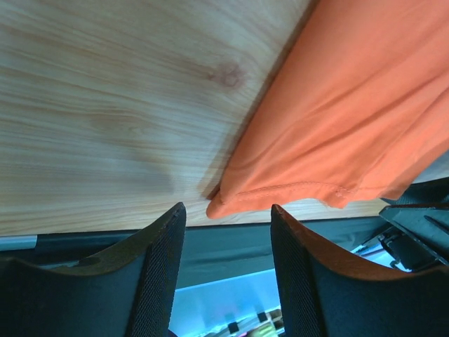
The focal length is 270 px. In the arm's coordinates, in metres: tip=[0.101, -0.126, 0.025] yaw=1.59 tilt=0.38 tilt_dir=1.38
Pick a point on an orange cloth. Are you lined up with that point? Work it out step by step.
Orange cloth: pixel (349, 122)
Where the gripper would land: (217, 184)
Offset right in the image ≈ 0.081 m
Offset up in the image ≈ 0.022 m
Image right, in the arm's axes = (cos(yaw), sin(yaw)) = (cos(1.59), sin(1.59)) = (-0.019, 1.000)
Image up, in the arm's axes = (-sin(yaw), cos(yaw)) = (-1.000, -0.019)
Move = offset right * image right + offset up * image up = 0.081 * (-0.019, 1.000) + 0.022 * (-1.000, -0.019) = (-0.024, 0.081) m
Goal = tip + move = (0.101, -0.126) + (-0.024, 0.081) = (0.077, -0.045) m
Length of the move = sqrt((-0.024)^2 + 0.081^2) = 0.084 m
Lined up (within 0.02 m)? 0.084 >= 0.02, so no
